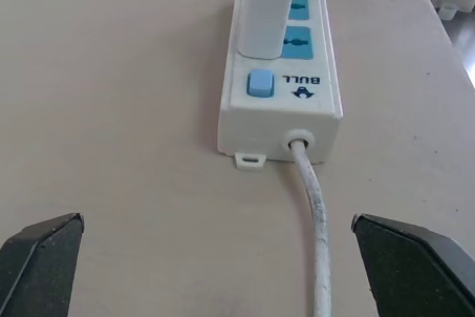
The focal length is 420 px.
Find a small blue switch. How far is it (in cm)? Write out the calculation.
Position in the image: (260, 82)
Endpoints: (247, 83), (274, 83)
Size in the image = 274 - 247 = 27 px
True size: about 1.2 cm
Depth = focal length * true size / size in the image = 420 * 1.2 / 27 = 18.7 cm
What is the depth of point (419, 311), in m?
0.076
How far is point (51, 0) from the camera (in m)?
0.335
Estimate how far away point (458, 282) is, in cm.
6.6
